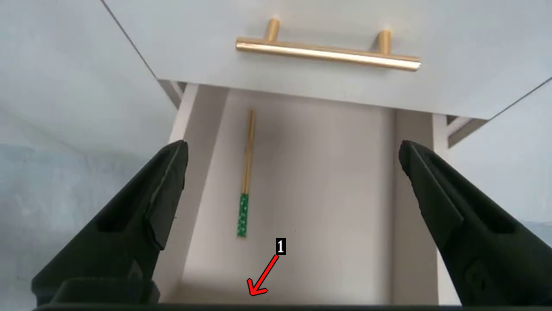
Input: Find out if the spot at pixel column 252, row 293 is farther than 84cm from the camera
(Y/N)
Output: N.
